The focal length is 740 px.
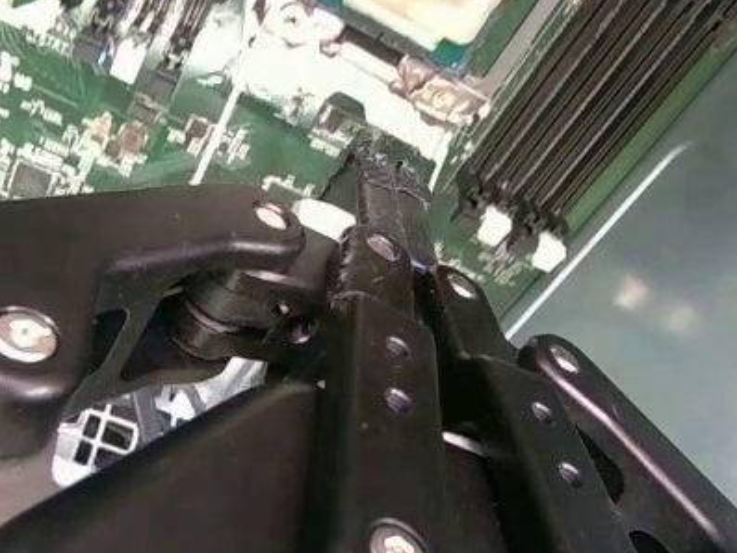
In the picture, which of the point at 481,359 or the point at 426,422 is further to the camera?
the point at 481,359

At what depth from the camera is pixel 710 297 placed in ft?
0.618

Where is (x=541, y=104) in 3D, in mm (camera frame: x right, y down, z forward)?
(50, -50, 216)

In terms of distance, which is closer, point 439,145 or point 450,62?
point 450,62

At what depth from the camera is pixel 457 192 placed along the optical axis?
229mm

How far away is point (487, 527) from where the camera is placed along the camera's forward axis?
0.083m

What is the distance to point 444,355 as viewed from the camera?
112 mm

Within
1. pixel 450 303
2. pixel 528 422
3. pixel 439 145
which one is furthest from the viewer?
pixel 439 145

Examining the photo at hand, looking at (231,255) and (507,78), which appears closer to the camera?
(231,255)

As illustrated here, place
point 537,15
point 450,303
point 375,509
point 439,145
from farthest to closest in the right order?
1. point 439,145
2. point 537,15
3. point 450,303
4. point 375,509

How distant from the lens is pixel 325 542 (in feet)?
0.205

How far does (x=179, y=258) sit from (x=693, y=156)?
0.169 meters

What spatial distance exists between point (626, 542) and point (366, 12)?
14.9 centimetres

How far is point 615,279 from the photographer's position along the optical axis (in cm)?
22.4

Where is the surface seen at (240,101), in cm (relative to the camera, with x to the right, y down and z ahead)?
(-3.7, -5.1, 21.1)

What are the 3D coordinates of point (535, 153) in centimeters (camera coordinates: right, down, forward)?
(4.9, -3.7, 22.1)

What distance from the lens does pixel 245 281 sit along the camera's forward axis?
4.19 inches

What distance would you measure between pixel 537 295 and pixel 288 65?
0.115m

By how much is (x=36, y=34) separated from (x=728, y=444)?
20.2 cm

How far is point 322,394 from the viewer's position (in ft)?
0.281

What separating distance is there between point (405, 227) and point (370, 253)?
24 mm

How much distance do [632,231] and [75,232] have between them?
18.0 centimetres

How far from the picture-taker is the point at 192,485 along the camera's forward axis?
0.067 m
